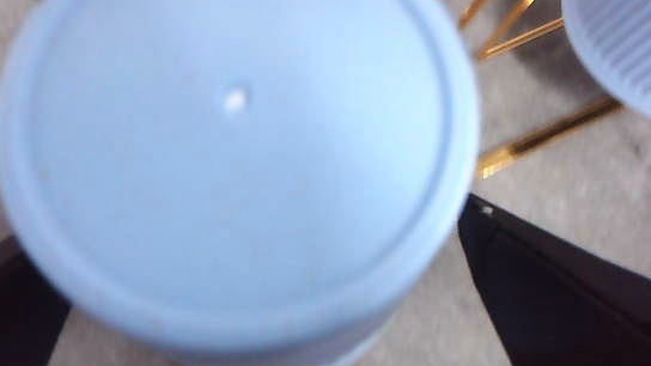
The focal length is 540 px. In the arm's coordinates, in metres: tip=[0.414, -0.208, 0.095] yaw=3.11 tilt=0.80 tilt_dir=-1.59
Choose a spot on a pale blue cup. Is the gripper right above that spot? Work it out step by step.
Pale blue cup: at (237, 119)
Where the gripper would land: (276, 214)
Error right in the picture ≈ -0.004 m
Error up in the picture ≈ -0.005 m, after correcting for the viewing angle (in raw pixels, the point is above the landing spot)
Picture right, in the arm's axes = (cos(yaw), sin(yaw)) = (cos(3.11), sin(3.11)) = (-1.000, 0.032)
Picture up, in the arm's axes = (-sin(yaw), cos(yaw)) = (-0.032, -1.000)
Move = error right * picture right + error up * picture up = -0.004 * (-1.000, 0.032) + (-0.005) * (-0.032, -1.000) = (0.004, 0.005) m
Goal = tip + move = (0.414, -0.208) + (0.004, 0.005) = (0.418, -0.203) m
Distance to move = sqrt(0.004^2 + 0.005^2) = 0.006 m
Lined up (within 0.02 m)? 0.006 < 0.02, so yes
